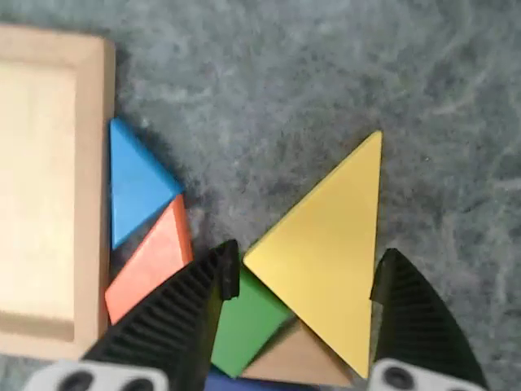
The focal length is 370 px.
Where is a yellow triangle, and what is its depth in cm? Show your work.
Pixel: (315, 258)
Opposite edges: (252, 247), (373, 254)
Apparent size = sqrt((373 - 252)**2 + (254 - 247)**2) = 121 px
True size ~ 4.5 cm
Distance from the camera = focal length * true size / apparent size = 370 * 4.5 / 121 = 13.8 cm
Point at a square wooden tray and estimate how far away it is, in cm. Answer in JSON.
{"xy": [57, 75], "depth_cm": 13.0}
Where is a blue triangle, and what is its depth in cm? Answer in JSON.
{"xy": [143, 186], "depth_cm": 13.5}
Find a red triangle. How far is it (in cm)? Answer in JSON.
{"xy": [164, 252], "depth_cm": 13.6}
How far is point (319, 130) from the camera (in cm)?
13.7
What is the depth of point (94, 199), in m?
0.134
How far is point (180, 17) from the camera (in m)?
0.129
